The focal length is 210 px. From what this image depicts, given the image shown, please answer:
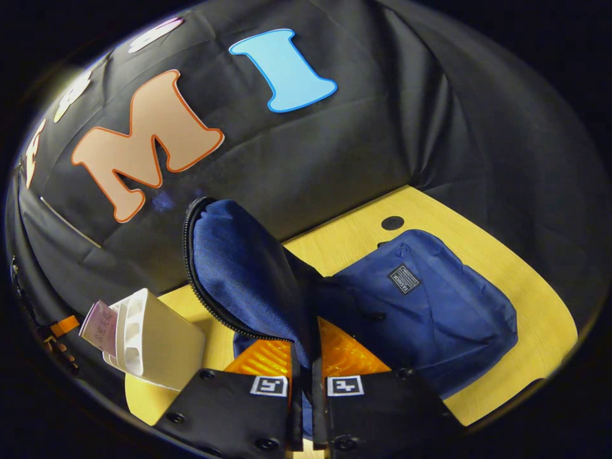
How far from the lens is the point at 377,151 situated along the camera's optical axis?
436 millimetres

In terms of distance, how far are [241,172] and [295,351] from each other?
1.342 feet

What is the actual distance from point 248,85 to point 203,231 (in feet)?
1.31

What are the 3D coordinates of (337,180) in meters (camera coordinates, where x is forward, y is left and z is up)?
(0.468, -0.075, 0.134)

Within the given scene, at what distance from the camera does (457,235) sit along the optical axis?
302 millimetres

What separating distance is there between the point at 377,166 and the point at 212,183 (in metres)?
0.39

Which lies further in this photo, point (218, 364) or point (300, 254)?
point (300, 254)

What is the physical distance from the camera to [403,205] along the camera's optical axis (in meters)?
0.45

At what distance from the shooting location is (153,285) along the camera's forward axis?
0.55m

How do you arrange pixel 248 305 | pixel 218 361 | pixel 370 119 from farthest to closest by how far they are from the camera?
pixel 370 119 → pixel 218 361 → pixel 248 305

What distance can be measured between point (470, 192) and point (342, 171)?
414 mm

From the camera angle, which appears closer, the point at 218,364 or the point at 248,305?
the point at 248,305

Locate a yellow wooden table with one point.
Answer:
(495,267)

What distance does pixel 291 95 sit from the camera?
0.33 m

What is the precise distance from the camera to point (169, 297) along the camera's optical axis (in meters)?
0.58

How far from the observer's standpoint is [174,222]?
17.27 inches

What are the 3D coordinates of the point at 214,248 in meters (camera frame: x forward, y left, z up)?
(0.096, 0.047, -0.011)

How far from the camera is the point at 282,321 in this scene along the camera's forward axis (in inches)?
3.54
